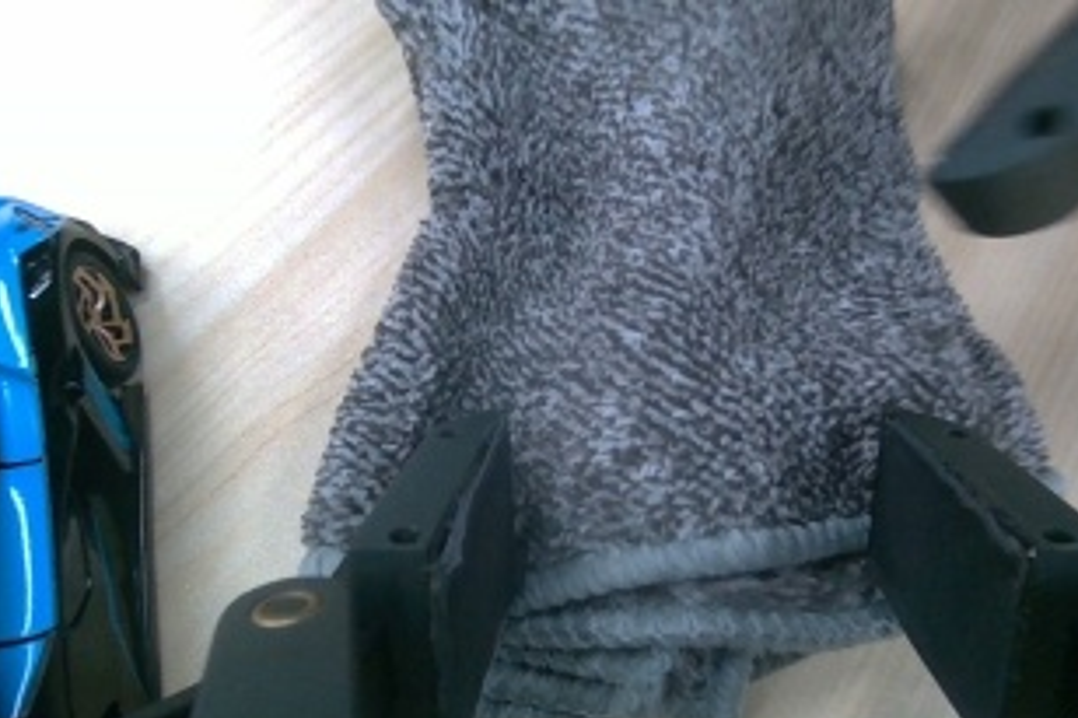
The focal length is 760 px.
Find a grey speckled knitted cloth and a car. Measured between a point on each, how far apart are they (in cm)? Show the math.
Grey speckled knitted cloth: pixel (673, 292), depth ≈ 10.0 cm
Car: pixel (15, 460), depth ≈ 10.5 cm
Gap across the image ≈ 9.4 cm
Depth gap = 10.5 - 10.0 = 0.5 cm
Total distance = √(gap across the image² + depth gap²) = √(9.4² + 0.5²) = 9.4 cm
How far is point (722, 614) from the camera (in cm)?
8.8
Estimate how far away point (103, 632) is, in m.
0.11
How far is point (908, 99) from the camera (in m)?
0.18
